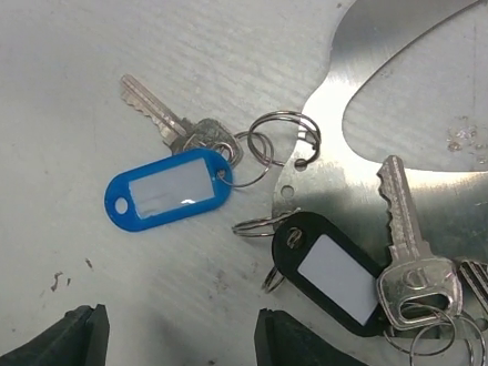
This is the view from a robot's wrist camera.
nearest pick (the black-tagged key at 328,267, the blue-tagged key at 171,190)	black-tagged key
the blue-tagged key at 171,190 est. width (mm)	22
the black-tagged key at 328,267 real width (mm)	22
